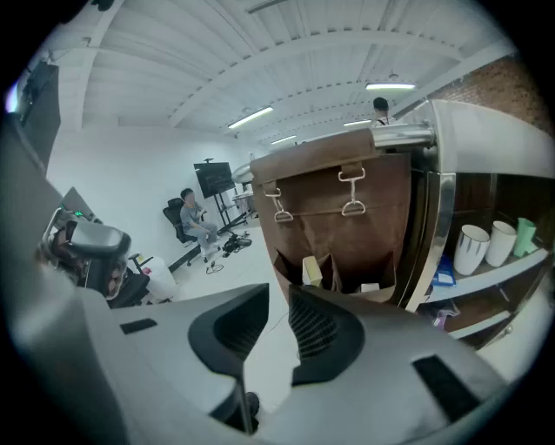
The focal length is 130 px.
1. From where the camera stands, is the surface at column 253, row 120 or the surface at column 377, row 261 closer?
the surface at column 377, row 261
2. Give a pixel on any cart pocket, and its distance along the optical axis in meters.
column 344, row 275, 0.24 m
3. Tell me the distance between the camera and the surface at column 245, row 98. [meters]
2.10 m
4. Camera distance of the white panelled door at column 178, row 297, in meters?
not found
